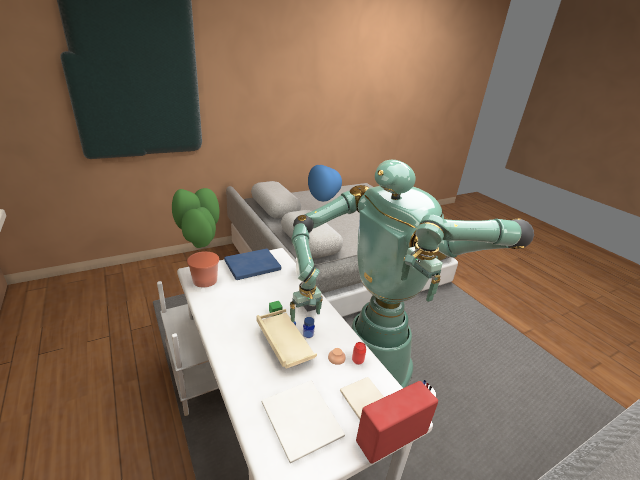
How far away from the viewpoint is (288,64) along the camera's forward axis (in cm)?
308.8

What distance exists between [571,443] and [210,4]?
11.801ft

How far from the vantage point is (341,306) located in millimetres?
2667

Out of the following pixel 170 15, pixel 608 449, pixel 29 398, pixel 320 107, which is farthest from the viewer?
pixel 320 107

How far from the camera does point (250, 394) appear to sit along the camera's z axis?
4.309 feet

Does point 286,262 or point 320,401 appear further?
point 286,262

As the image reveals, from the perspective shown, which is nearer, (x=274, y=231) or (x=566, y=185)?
(x=274, y=231)

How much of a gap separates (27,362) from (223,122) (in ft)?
7.029

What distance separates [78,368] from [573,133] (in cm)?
686.8

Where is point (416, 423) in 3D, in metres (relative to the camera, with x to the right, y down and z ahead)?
(0.303, 0.576, 1.147)

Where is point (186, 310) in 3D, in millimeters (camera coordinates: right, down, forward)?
(-775, 409, 2124)

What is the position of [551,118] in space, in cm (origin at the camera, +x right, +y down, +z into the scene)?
(375.2, -196.9, 592.9)

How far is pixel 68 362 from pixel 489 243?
245.3 cm

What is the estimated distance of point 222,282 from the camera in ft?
6.158

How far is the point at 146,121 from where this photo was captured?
8.819 ft

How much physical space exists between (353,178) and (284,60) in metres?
1.417

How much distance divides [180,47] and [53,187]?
1.373 m

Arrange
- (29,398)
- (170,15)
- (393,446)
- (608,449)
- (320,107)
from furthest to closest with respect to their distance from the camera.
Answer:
1. (320,107)
2. (170,15)
3. (29,398)
4. (608,449)
5. (393,446)

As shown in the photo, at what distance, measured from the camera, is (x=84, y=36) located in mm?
2302

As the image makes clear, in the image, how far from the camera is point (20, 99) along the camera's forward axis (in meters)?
2.360

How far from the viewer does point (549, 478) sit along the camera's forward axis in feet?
4.272

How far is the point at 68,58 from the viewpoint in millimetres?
2313

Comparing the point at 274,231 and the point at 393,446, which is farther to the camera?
the point at 274,231
